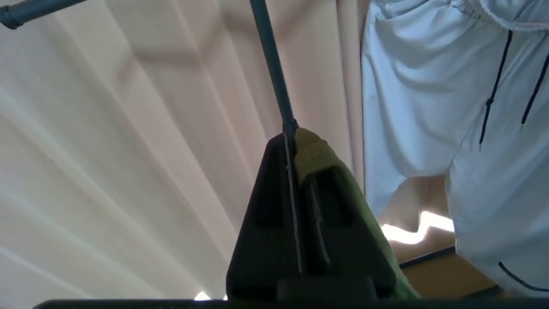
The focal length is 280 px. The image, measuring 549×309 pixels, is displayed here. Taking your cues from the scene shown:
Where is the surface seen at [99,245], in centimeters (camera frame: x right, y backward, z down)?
(-53.1, -84.6, 28.6)

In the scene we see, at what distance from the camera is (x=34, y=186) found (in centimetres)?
66.0

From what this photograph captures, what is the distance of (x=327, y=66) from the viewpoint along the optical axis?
61.0cm

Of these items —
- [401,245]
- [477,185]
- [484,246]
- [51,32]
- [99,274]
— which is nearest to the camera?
[51,32]

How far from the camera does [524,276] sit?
2.333ft

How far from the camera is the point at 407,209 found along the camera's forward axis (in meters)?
1.08

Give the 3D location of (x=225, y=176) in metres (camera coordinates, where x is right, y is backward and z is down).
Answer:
(-0.135, -0.794, 0.068)

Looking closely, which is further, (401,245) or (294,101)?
(401,245)

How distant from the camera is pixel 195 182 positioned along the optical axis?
770mm

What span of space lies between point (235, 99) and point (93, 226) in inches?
22.01

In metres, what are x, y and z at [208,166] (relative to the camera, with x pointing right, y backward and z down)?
(-0.167, -0.733, 0.038)

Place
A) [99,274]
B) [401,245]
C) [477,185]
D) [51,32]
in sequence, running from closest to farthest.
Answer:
1. [51,32]
2. [477,185]
3. [99,274]
4. [401,245]

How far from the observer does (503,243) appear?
688mm

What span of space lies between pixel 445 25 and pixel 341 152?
37.9cm

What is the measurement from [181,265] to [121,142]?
0.59 meters

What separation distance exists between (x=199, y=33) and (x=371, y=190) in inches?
26.09

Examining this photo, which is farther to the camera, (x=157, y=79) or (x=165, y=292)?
(x=165, y=292)

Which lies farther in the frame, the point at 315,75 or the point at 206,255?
the point at 206,255

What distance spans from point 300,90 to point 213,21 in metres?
0.26

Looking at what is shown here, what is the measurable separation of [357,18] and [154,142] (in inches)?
21.15

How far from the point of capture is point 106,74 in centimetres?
55.7

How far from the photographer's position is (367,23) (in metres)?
0.57

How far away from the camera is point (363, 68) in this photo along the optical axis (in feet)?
2.07
